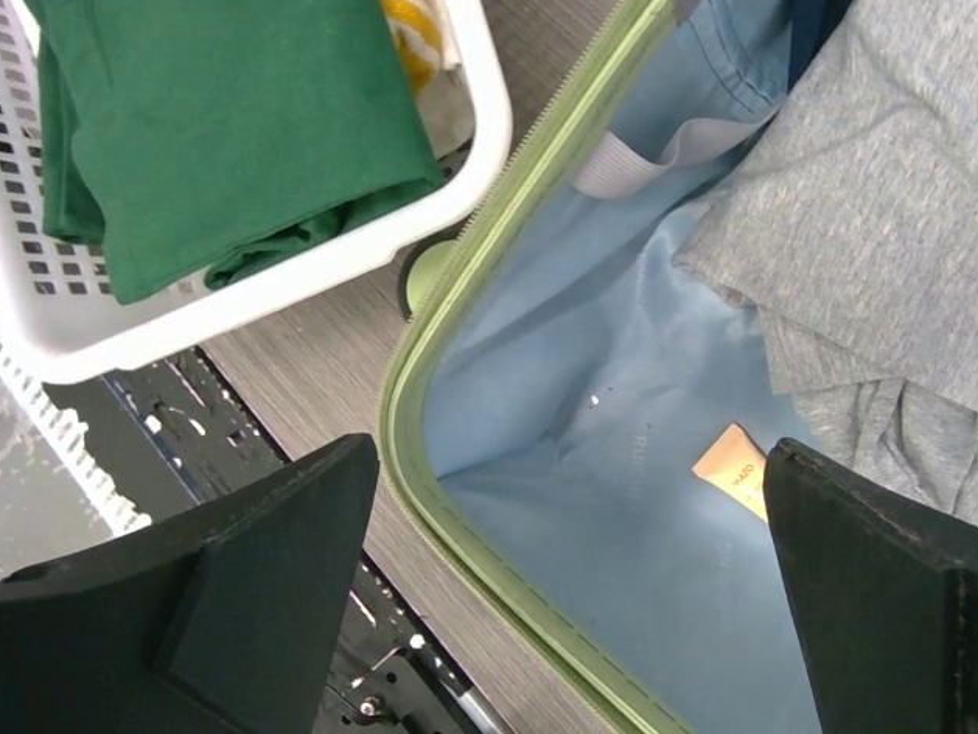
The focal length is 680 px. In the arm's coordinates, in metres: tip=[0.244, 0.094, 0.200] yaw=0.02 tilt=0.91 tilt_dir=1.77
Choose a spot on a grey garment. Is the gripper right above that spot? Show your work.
Grey garment: pixel (977, 213)
Where the gripper would land: (658, 412)
Gap right in the picture ≈ 0.123 m
Gap up in the picture ≈ 0.075 m
Picture right, in the arm's axes = (cos(yaw), sin(yaw)) = (cos(0.02), sin(0.02)) = (1.000, 0.020)
Picture up, in the arm's axes = (-sin(yaw), cos(yaw)) = (-0.020, 1.000)
Move = gap right × picture right + gap up × picture up = 0.123 × (1.000, 0.020) + 0.075 × (-0.020, 1.000) = (0.121, 0.077) m
New position = tip + move = (0.244, 0.094) + (0.121, 0.077) = (0.365, 0.171) m
Length of the move = √(0.121² + 0.077²) = 0.143 m
Lined up (within 0.02 m)? 0.143 ≥ 0.02, so no
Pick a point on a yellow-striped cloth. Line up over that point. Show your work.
Yellow-striped cloth: pixel (423, 50)
Where the gripper would land: (658, 412)
Gap right in the picture ≈ -0.093 m
Gap up in the picture ≈ 0.159 m
Picture right, in the arm's axes = (cos(yaw), sin(yaw)) = (cos(0.02), sin(0.02)) = (1.000, 0.020)
Picture up, in the arm's axes = (-sin(yaw), cos(yaw)) = (-0.020, 1.000)
Move = gap right × picture right + gap up × picture up = -0.093 × (1.000, 0.020) + 0.159 × (-0.020, 1.000) = (-0.096, 0.157) m
New position = tip + move = (0.244, 0.094) + (-0.096, 0.157) = (0.148, 0.251) m
Length of the move = √((-0.096)² + 0.157²) = 0.184 m
Lined up before the move (within 0.02 m)? 0.184 ≥ 0.02, so no
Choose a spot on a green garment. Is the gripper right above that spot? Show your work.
Green garment: pixel (235, 143)
Where the gripper would land: (658, 412)
Gap right in the picture ≈ -0.157 m
Gap up in the picture ≈ 0.111 m
Picture right, in the arm's axes = (cos(yaw), sin(yaw)) = (cos(0.02), sin(0.02)) = (1.000, 0.020)
Picture up, in the arm's axes = (-sin(yaw), cos(yaw)) = (-0.020, 1.000)
Move = gap right × picture right + gap up × picture up = -0.157 × (1.000, 0.020) + 0.111 × (-0.020, 1.000) = (-0.159, 0.108) m
New position = tip + move = (0.244, 0.094) + (-0.159, 0.108) = (0.085, 0.202) m
Length of the move = √((-0.159)² + 0.108²) = 0.192 m
Lined up (within 0.02 m)? 0.192 ≥ 0.02, so no
